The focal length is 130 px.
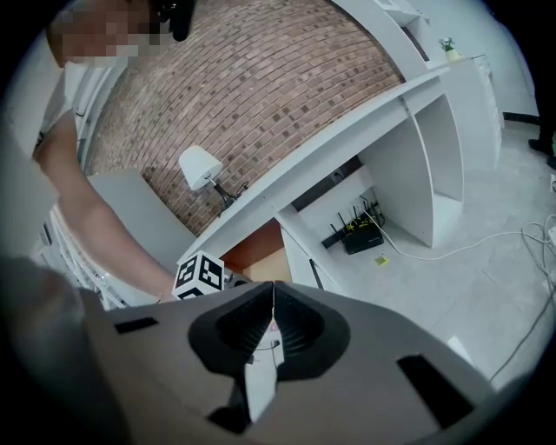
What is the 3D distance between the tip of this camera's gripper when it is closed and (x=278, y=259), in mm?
359

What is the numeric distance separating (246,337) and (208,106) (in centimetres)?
107.3

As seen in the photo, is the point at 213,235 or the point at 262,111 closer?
the point at 213,235

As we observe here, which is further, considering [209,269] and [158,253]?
[158,253]

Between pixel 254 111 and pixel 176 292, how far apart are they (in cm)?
93.0

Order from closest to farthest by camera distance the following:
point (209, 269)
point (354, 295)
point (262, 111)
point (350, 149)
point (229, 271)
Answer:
point (209, 269) < point (229, 271) < point (350, 149) < point (354, 295) < point (262, 111)

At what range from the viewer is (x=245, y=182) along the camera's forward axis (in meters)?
0.850

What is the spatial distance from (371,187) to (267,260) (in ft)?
2.725

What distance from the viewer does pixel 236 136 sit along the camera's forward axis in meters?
0.728

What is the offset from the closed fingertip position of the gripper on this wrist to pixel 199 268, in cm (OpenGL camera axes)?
(-10.9, -2.2, -7.0)

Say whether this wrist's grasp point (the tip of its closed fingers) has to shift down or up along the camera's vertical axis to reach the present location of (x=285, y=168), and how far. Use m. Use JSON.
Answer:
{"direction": "up", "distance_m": 0.149}

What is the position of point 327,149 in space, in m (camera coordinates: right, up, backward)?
(0.125, 0.167, -0.279)

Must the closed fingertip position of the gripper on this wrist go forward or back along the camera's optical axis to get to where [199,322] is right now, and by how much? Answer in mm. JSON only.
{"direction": "back", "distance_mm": 65}

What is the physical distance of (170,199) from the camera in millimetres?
877

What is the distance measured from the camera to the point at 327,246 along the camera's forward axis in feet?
3.256

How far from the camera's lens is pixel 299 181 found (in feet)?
1.034

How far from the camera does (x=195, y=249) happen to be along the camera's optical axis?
1.066 ft

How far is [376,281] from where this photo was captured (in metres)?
0.560

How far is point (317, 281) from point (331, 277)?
0.408 ft

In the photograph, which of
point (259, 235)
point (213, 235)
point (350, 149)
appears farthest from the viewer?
point (259, 235)

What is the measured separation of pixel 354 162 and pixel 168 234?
1339 mm

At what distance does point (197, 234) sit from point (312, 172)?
3.434 ft

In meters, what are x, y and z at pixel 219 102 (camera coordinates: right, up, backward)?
(-0.358, 0.745, -0.632)

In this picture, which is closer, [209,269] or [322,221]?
[209,269]

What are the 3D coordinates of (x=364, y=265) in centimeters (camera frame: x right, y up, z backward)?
(53.7, -28.2, -67.9)

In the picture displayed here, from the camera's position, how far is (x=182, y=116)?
2.114 ft

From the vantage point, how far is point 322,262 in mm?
478
